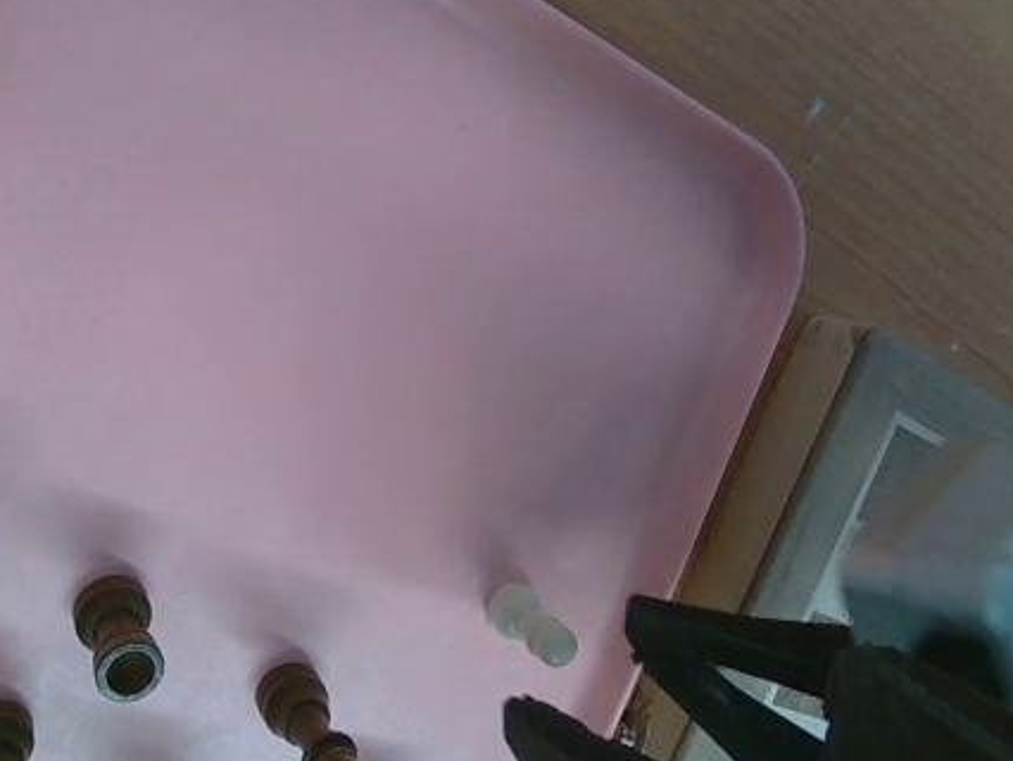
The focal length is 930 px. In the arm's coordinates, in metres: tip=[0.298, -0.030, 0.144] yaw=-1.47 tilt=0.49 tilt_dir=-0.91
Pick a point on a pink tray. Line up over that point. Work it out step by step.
Pink tray: at (310, 286)
Where the gripper would land: (163, 427)
Error right in the image ≈ 0.035 m
Error up in the image ≈ 0.031 m
Image right, in the arm's axes = (cos(yaw), sin(yaw)) = (cos(-1.47), sin(-1.47)) = (0.101, -0.995)
Image up, in the arm's axes = (-sin(yaw), cos(yaw)) = (0.995, 0.101)
Move = error right × image right + error up × image up = 0.035 × (0.101, -0.995) + 0.031 × (0.995, 0.101) = (0.034, -0.032) m
Target = tip + move = (0.298, -0.030) + (0.034, -0.032) = (0.332, -0.062) m
Distance to move = √(0.034² + (-0.032)²) = 0.047 m
Lined up before the move (within 0.02 m)? 0.047 ≥ 0.02, so no
